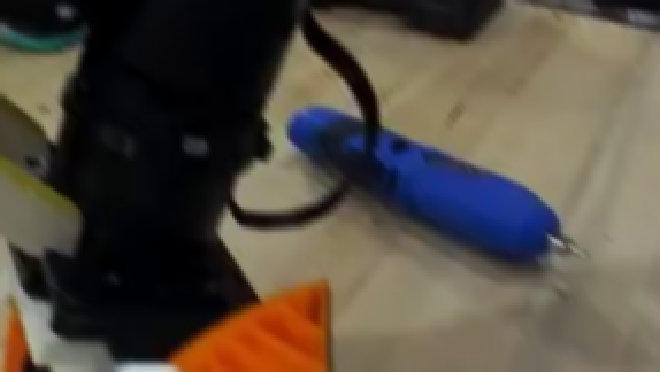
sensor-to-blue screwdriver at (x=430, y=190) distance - 20.3 in
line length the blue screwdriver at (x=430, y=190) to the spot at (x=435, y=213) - 0.6 in
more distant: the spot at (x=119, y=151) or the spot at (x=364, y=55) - The spot at (x=364, y=55)
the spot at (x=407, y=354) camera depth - 16.8 in
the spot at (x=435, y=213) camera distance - 20.2 in
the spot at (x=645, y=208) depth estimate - 22.8 in
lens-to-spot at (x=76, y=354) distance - 9.6 in
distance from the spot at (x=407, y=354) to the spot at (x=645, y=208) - 9.7 in
